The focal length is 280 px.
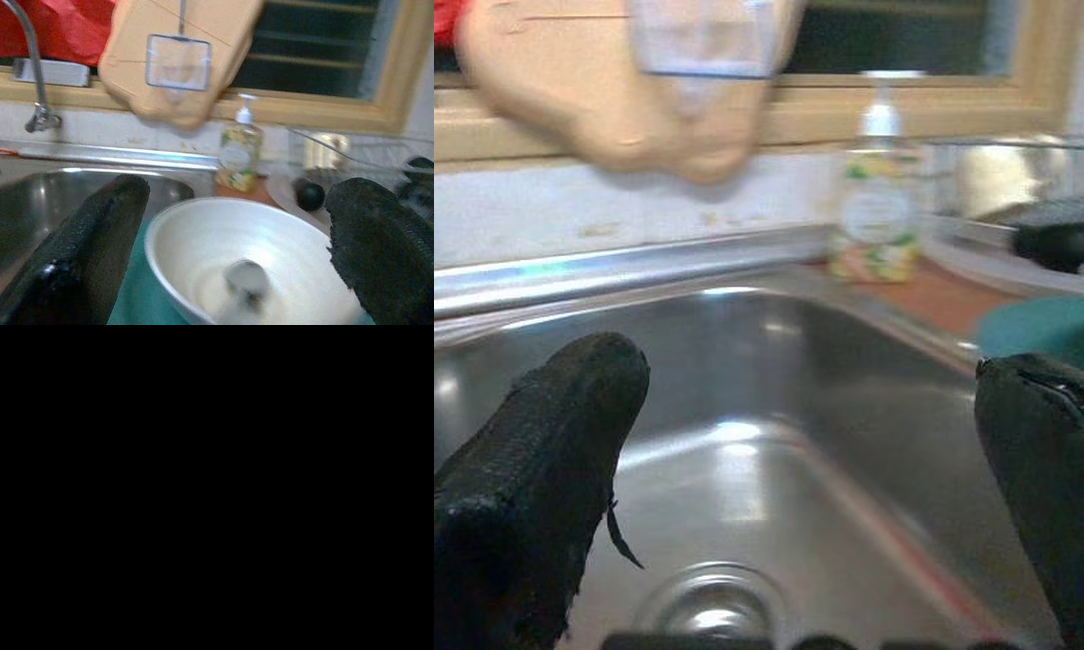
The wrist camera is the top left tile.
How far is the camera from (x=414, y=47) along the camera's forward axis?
0.606 meters

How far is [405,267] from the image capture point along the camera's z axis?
0.063 metres

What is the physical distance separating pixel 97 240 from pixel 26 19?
2.090 ft

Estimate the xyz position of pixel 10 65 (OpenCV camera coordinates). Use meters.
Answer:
(-0.494, -0.225, 0.657)

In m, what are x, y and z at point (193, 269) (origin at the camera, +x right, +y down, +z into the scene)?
(-0.021, 0.103, 0.253)

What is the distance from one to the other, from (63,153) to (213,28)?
42.6cm

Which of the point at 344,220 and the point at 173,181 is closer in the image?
the point at 344,220

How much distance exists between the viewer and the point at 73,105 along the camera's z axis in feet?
2.044

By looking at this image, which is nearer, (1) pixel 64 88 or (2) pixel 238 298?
(2) pixel 238 298

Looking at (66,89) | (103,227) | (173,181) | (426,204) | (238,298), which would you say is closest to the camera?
(103,227)

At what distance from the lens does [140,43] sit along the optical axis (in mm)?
573

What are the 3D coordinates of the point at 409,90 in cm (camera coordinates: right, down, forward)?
(44.5, -15.7, 62.4)

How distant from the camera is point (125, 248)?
8.2cm

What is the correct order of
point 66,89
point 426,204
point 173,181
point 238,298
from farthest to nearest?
point 66,89, point 173,181, point 426,204, point 238,298

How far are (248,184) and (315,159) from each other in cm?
13.7

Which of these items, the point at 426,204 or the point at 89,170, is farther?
the point at 89,170

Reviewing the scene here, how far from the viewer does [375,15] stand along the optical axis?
63.8 cm

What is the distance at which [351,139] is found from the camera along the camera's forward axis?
0.631m

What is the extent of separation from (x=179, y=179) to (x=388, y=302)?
1.610 ft

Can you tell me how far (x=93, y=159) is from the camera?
60.0 centimetres

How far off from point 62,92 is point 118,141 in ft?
0.538

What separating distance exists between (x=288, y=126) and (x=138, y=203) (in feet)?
1.909

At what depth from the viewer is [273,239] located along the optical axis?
0.277 meters
